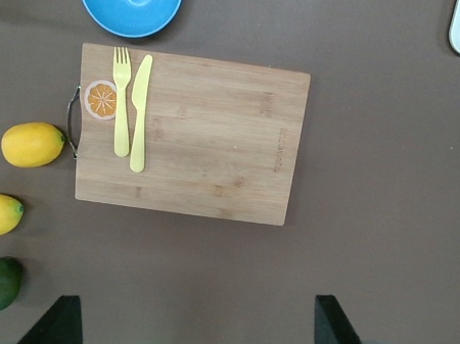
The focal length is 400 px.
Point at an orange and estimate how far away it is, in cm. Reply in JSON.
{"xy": [101, 91], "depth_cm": 57.4}
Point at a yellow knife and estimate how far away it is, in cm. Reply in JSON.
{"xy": [140, 89], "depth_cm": 57.4}
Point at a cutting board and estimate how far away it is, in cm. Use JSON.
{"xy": [224, 119], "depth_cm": 58.8}
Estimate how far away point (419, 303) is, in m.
0.67
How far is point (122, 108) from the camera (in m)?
0.58
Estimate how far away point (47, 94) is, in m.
0.59
